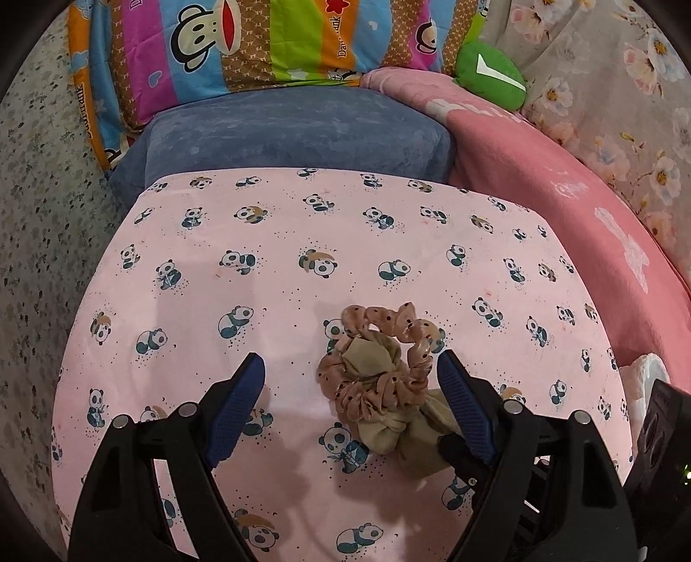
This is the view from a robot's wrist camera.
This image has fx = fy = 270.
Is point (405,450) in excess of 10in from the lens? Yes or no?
no
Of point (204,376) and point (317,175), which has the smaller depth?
It looks like point (204,376) is nearer.
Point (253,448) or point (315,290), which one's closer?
Point (253,448) is the nearer one.
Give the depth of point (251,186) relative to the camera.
12in from the camera.
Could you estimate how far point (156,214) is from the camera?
Somewhere near 10in.
